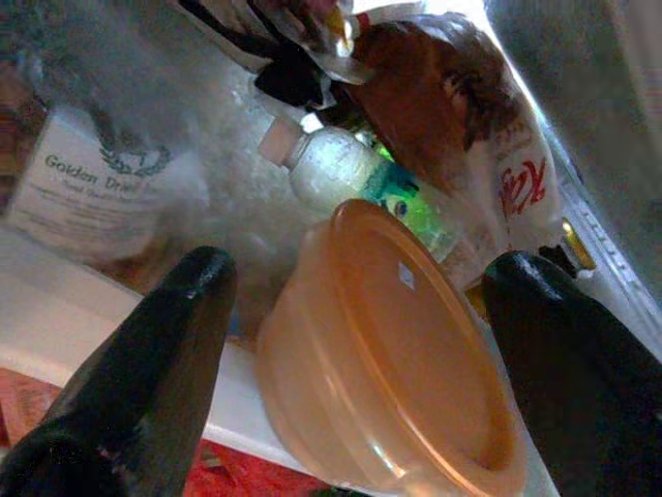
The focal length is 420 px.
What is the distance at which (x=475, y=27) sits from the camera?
0.33 m

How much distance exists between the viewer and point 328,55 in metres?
0.29

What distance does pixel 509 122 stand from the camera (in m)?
0.31

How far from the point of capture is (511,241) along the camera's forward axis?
0.32m

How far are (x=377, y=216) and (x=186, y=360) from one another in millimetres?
149

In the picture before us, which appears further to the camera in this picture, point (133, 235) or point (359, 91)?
point (359, 91)

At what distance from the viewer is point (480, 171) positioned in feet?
0.98

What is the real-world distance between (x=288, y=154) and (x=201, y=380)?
20.6cm

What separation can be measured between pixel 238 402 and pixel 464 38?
0.29 m

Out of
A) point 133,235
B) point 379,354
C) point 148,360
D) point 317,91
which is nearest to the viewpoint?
point 148,360

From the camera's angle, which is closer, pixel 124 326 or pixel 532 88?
pixel 124 326

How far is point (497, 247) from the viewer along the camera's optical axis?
1.019ft

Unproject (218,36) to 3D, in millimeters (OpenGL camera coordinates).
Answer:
(-76, 138, -274)

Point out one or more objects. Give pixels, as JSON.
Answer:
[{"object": "small clear bottle", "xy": [331, 171]}]

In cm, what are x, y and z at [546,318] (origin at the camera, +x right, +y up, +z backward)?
(3.9, -1.3, -7.7)

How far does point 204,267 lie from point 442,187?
0.25 m

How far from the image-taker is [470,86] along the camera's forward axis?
0.28 metres

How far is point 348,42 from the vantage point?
0.965 feet
